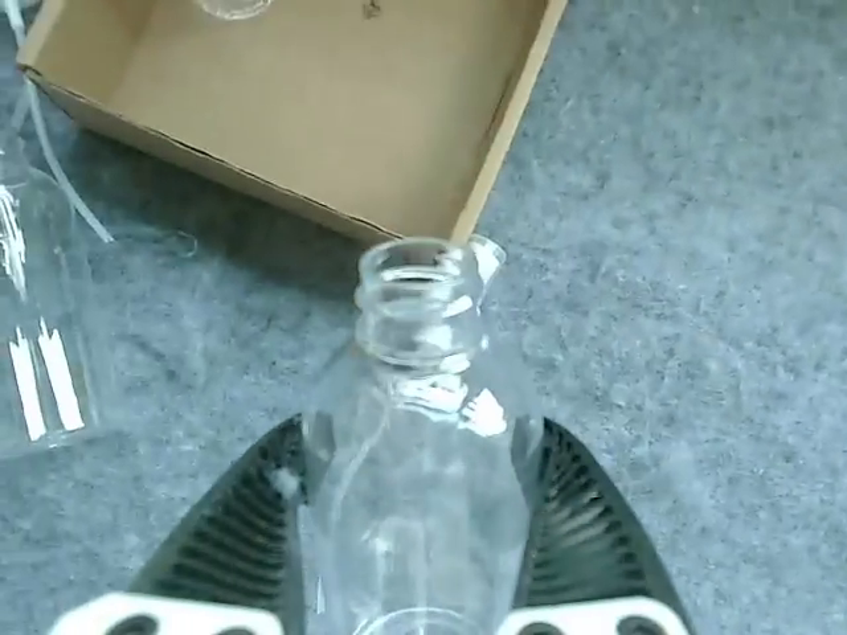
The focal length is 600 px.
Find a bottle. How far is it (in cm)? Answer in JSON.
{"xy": [48, 409], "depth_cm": 20.9}
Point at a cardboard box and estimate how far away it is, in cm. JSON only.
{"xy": [363, 118], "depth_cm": 23.5}
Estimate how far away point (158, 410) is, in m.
0.214
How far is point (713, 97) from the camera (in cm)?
25.7
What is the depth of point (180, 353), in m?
0.217
